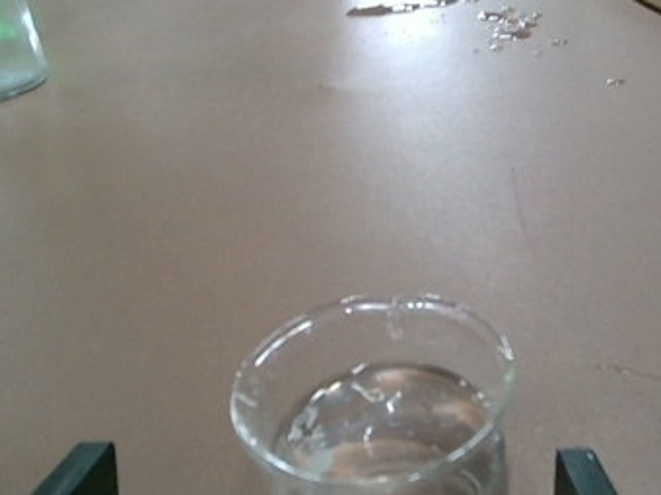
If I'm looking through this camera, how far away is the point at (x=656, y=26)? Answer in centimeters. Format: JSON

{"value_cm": 45.7}

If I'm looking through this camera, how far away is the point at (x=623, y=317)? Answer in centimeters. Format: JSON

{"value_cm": 22.2}

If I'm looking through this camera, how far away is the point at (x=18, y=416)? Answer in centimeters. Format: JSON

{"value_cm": 22.9}

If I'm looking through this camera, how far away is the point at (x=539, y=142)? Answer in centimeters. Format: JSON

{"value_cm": 33.4}

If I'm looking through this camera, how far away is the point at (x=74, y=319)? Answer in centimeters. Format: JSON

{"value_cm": 27.0}

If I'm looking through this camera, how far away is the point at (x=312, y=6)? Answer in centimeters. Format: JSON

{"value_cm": 63.5}

